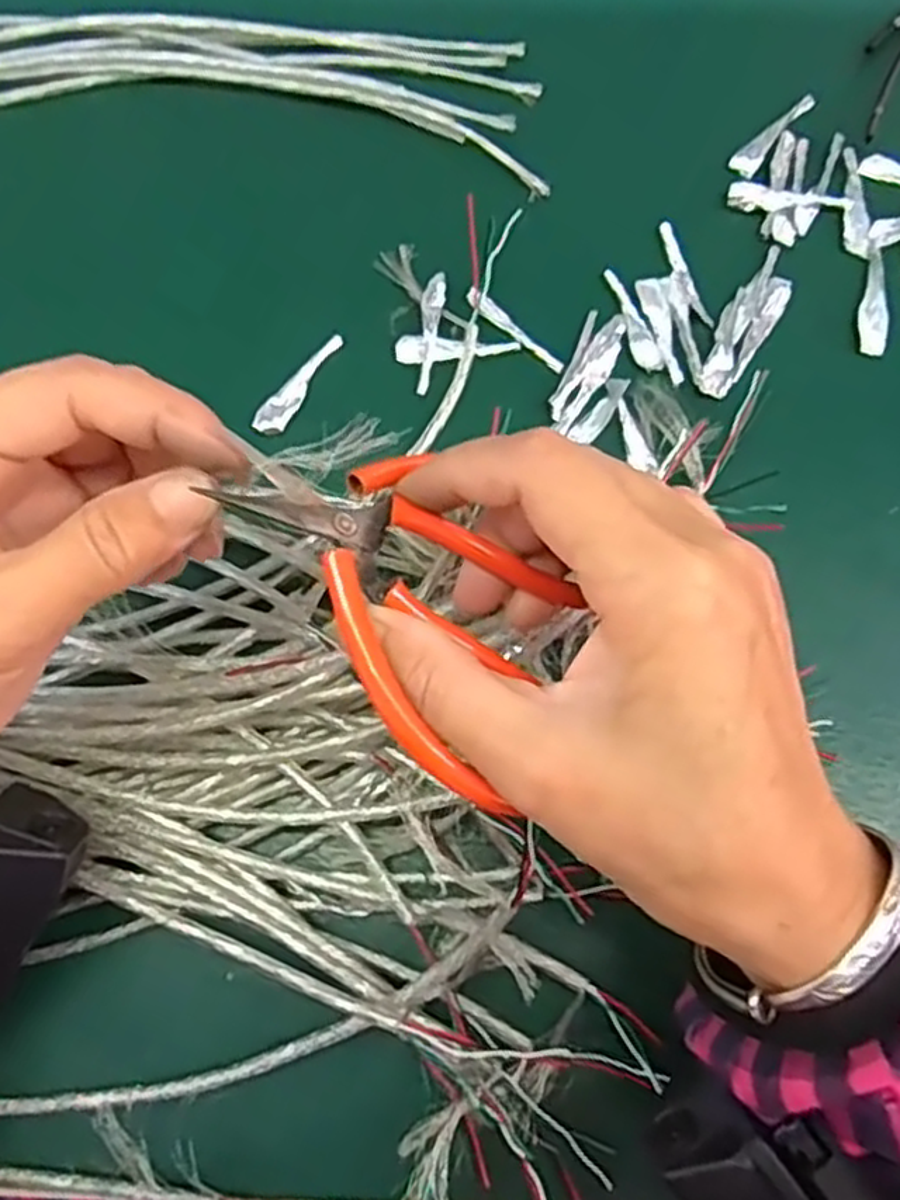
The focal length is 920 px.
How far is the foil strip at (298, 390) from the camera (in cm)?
33.8
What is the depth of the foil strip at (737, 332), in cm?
34.1
